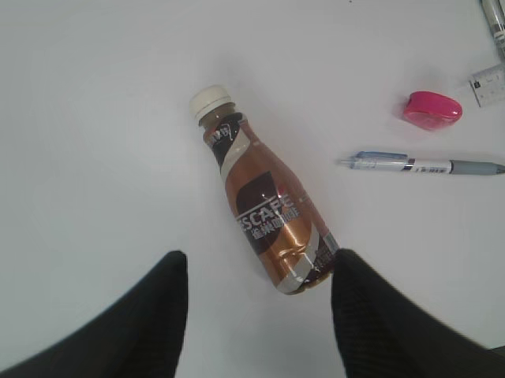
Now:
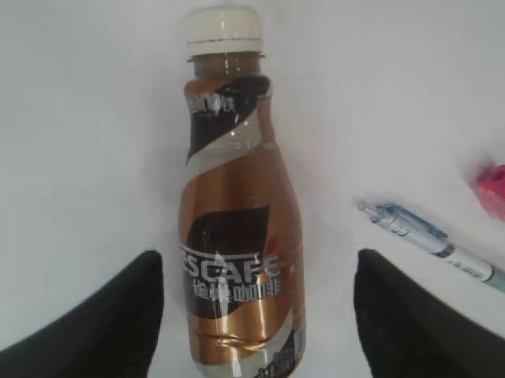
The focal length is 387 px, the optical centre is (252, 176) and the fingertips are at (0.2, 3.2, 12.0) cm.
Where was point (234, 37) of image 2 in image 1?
[214, 100]
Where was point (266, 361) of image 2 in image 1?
[311, 259]
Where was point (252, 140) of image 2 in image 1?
[245, 144]
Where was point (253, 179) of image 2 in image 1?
[254, 161]
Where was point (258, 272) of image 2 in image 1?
[280, 206]
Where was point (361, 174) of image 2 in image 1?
[329, 143]
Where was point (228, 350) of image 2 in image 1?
[284, 263]
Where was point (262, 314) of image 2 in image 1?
[294, 230]
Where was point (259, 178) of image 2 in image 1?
[258, 159]
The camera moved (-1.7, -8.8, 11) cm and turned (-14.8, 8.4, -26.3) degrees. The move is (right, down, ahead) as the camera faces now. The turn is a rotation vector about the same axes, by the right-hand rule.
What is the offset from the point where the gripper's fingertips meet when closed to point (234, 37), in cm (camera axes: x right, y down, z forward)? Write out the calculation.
Match in image 1: (214, 100)
Lens distortion: small
Corrected for the turn = (214, 100) rotated by (14.8, -8.4, 26.3) degrees = (218, -35)
Parallax in y = -35 - 37 = -72 px
Pixels from centre = -35 - 176 = -211 px
Depth = (focal length * move down - pixels from centre * move ahead) / parallax = (387 * (-8.8) - (-211) * 11) / (-72) = (-3405.6 - (-2321)) / (-72) = -1084.6 / (-72) = 15.1 cm
Right of the camera = (x - centre x) * depth / focal length = (234 - 252) * 15.1 / 387 = -0.7 cm
Down from the camera = (y - centre y) * depth / focal length = (37 - 176) * 15.1 / 387 = -5.4 cm
Offset = (right, down, depth) - fingertips = (-0.7, -5.4, 15.1) - (0.2, 3.2, 12.0) = (-0.9, -8.6, 3.1) cm
Between the fingers? no
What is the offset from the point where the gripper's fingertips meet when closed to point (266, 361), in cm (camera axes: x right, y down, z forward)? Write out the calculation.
Match in image 1: (311, 259)
Lens distortion: small
Corrected for the turn = (311, 259) rotated by (14.8, -8.4, 26.3) degrees = (236, 165)
Parallax in y = 165 - 361 = -196 px
Pixels from centre = 165 - 176 = -11 px
Depth = (focal length * move down - pixels from centre * move ahead) / parallax = (387 * (-8.8) - (-11) * 11) / (-196) = (-3405.6 - (-121)) / (-196) = -3284.6 / (-196) = 16.8 cm
Right of the camera = (x - centre x) * depth / focal length = (266 - 252) * 16.8 / 387 = 0.6 cm
Down from the camera = (y - centre y) * depth / focal length = (361 - 176) * 16.8 / 387 = 8.0 cm
Offset = (right, down, depth) - fingertips = (0.6, 8.0, 16.8) - (0.2, 3.2, 12.0) = (0.4, 4.8, 4.8) cm
Between the fingers? no
